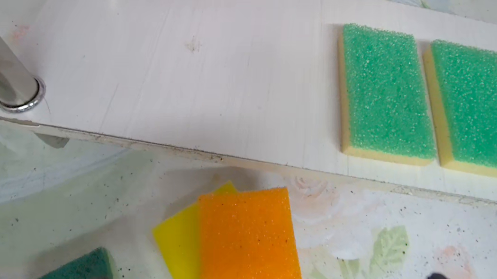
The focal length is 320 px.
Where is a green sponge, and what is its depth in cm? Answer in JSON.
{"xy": [386, 127], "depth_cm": 24.5}
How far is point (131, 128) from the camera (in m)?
0.23
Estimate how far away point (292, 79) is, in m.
0.28
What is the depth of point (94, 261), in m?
0.21
